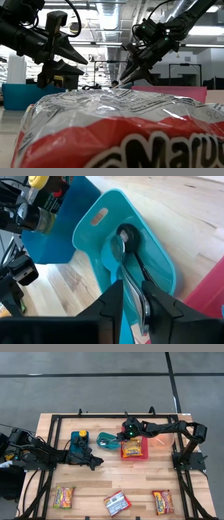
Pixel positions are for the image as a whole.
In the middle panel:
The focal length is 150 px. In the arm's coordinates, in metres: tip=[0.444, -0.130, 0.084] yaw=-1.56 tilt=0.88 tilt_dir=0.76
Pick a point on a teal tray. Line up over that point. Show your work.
Teal tray: at (156, 256)
Going straight down, the gripper lands at: (177, 290)
Offset right in the image: about -0.021 m
Offset up in the image: about 0.045 m
Image right, in the arm's axes = (cos(yaw), sin(yaw)) = (cos(-1.56), sin(-1.56)) = (0.011, -1.000)
Image up, in the arm's axes = (-sin(yaw), cos(yaw)) = (1.000, 0.011)
Move = offset right * image right + offset up * image up = -0.021 * (0.011, -1.000) + 0.045 * (1.000, 0.011) = (0.045, 0.021) m
Target = tip + move = (0.444, -0.130) + (0.045, 0.021) = (0.489, -0.109) m
Length of the move = sqrt(0.045^2 + 0.021^2) = 0.050 m
Already lined up (within 0.02 m)? 0.050 >= 0.02, so no
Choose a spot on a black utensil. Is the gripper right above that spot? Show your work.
Black utensil: at (130, 236)
Going straight down, the gripper lands at: (177, 290)
Offset right in the image: about -0.050 m
Offset up in the image: about 0.074 m
Image right, in the arm's axes = (cos(yaw), sin(yaw)) = (cos(-1.56), sin(-1.56)) = (0.011, -1.000)
Image up, in the arm's axes = (-sin(yaw), cos(yaw)) = (1.000, 0.011)
Move = offset right * image right + offset up * image up = -0.050 * (0.011, -1.000) + 0.074 * (1.000, 0.011) = (0.073, 0.051) m
Target = tip + move = (0.444, -0.130) + (0.073, 0.051) = (0.517, -0.079) m
Length of the move = sqrt(0.073^2 + 0.051^2) = 0.089 m
Lined up (within 0.02 m)? 0.089 >= 0.02, so no
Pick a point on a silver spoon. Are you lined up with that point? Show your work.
Silver spoon: at (117, 248)
Going straight down, the gripper lands at: (177, 290)
Offset right in the image: about -0.066 m
Offset up in the image: about 0.060 m
Image right, in the arm's axes = (cos(yaw), sin(yaw)) = (cos(-1.56), sin(-1.56)) = (0.011, -1.000)
Image up, in the arm's axes = (-sin(yaw), cos(yaw)) = (1.000, 0.011)
Move = offset right * image right + offset up * image up = -0.066 * (0.011, -1.000) + 0.060 * (1.000, 0.011) = (0.059, 0.067) m
Target = tip + move = (0.444, -0.130) + (0.059, 0.067) = (0.503, -0.063) m
Length of the move = sqrt(0.059^2 + 0.067^2) = 0.089 m
Lined up (within 0.02 m)? 0.089 >= 0.02, so no
